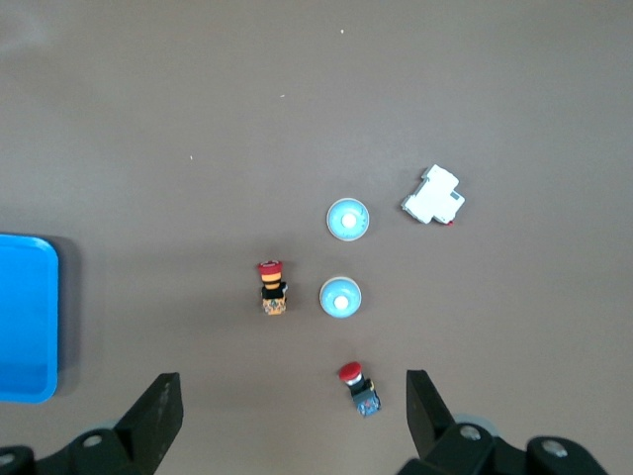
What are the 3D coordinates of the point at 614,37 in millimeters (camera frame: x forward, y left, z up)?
(552, -429, 293)

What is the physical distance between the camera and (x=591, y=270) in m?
0.588

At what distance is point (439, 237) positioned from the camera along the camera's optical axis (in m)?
0.590

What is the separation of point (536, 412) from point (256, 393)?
17.87 inches

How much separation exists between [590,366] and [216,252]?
2.036 ft

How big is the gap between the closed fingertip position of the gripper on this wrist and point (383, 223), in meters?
0.448

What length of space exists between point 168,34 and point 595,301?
2.533 feet

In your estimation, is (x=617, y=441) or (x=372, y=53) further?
(x=617, y=441)

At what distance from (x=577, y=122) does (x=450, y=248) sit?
264 millimetres

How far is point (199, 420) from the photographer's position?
627mm

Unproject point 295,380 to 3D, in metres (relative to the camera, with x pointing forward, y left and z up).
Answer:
(0.617, 0.038, -0.228)

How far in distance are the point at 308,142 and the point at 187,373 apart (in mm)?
417

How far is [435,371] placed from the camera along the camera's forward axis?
2.001 feet

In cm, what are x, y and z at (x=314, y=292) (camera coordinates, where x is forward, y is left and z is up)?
(60.3, 0.7, -8.4)

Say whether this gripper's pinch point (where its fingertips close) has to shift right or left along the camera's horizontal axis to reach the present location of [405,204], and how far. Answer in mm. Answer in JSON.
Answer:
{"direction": "right", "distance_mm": 136}

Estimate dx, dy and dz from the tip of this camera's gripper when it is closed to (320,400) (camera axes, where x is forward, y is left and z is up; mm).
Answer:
(456, -15, -202)

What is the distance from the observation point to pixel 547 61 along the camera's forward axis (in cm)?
55.8

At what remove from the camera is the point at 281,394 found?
0.620 m

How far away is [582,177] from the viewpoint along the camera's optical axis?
57.4cm

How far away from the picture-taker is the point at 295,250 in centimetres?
59.7

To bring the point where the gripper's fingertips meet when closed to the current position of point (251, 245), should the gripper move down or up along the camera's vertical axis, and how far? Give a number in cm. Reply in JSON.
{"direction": "up", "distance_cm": 4.9}

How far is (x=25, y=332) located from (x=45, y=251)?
154 mm

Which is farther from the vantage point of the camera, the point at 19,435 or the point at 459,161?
the point at 19,435

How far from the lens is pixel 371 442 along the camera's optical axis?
62.5 cm

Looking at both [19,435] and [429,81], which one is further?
[19,435]
